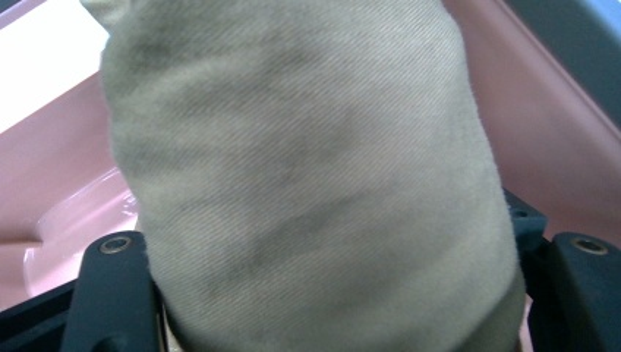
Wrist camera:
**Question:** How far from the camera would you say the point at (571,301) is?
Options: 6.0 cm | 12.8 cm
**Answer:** 6.0 cm

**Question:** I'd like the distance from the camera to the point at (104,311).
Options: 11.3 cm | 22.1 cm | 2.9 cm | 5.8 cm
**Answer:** 5.8 cm

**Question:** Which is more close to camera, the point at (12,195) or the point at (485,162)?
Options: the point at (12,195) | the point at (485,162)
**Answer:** the point at (485,162)

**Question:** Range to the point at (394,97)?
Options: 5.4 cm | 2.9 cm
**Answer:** 5.4 cm

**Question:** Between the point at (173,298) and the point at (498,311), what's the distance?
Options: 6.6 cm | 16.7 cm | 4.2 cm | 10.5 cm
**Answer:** 6.6 cm

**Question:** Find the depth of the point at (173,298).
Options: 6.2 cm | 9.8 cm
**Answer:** 6.2 cm

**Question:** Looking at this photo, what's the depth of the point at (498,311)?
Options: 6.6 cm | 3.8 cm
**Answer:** 6.6 cm

